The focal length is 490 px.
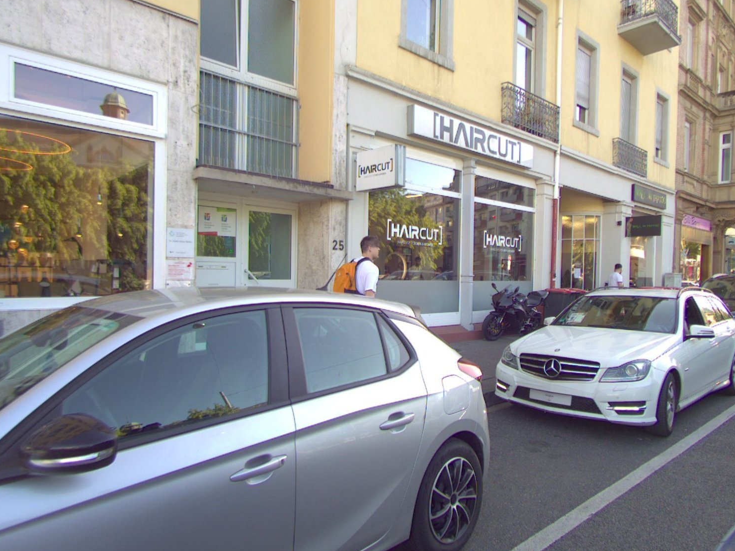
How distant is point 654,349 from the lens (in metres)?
4.97

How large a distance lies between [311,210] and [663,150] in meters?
15.6

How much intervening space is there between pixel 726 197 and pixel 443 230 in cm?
1802

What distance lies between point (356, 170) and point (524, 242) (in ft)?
19.4

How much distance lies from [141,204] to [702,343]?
733cm

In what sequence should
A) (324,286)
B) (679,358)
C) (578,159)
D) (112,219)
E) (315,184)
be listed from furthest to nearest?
(578,159), (112,219), (315,184), (679,358), (324,286)

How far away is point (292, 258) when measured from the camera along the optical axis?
815cm

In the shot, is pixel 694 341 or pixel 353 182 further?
pixel 353 182

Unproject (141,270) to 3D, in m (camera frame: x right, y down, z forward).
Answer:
(-3.16, -0.07, 6.81)

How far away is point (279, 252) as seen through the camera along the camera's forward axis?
883 cm

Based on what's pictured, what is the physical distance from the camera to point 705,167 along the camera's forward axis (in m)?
20.6

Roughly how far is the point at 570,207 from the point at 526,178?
4.57m

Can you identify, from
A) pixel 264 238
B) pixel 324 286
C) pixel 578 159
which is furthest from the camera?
pixel 578 159

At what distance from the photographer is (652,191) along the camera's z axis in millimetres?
16574

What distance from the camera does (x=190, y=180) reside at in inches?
243

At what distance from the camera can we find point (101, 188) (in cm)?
851

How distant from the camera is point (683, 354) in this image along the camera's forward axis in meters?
5.20

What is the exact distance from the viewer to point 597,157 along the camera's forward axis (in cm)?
1358

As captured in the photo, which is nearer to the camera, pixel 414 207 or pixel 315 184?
pixel 315 184

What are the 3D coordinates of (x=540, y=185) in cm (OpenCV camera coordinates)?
(424, -212, 1219)

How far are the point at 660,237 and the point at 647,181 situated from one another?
256cm

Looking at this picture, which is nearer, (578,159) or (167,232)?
(167,232)

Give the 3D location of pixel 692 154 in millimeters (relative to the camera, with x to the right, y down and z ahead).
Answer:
(12981, -4659, 20075)
